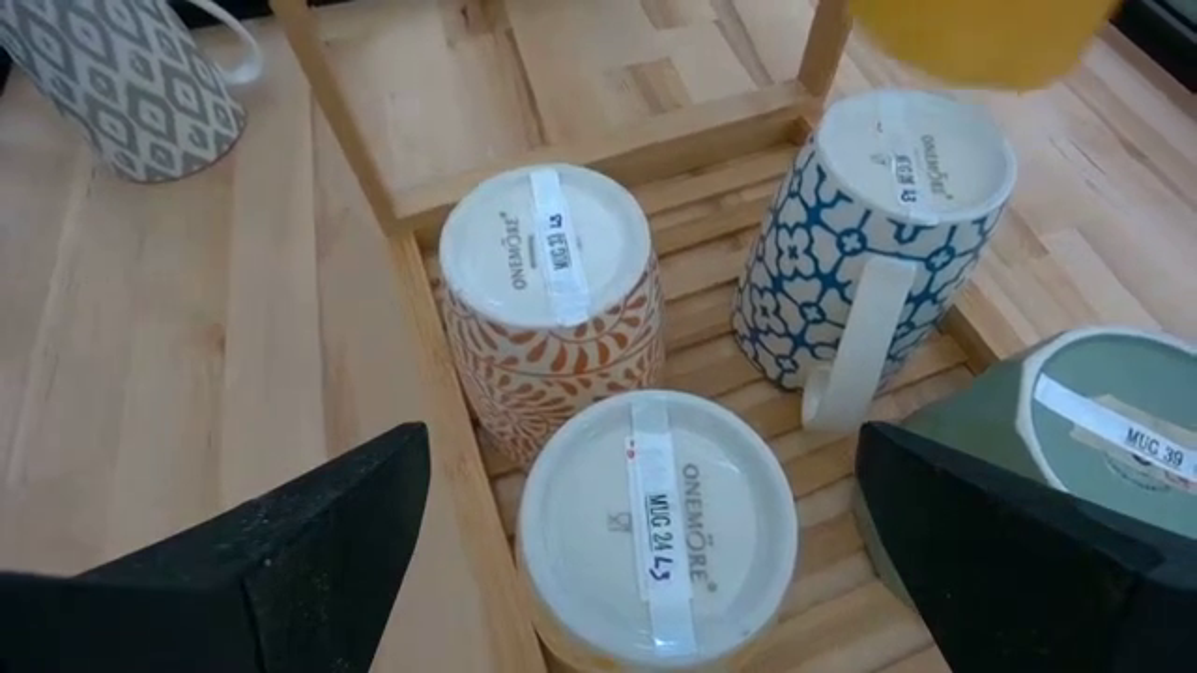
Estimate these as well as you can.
If the image were rotated by 180 degrees, would the blue-patterned mug at (883, 215) lie to the left or right of the orange-patterned mug at (550, 298)? -> left
If you reflected this image in a mirror held along its bottom edge, would the reflection show the orange-patterned mug at (550, 298) to the left or right of the blue-patterned mug at (883, 215)? -> left
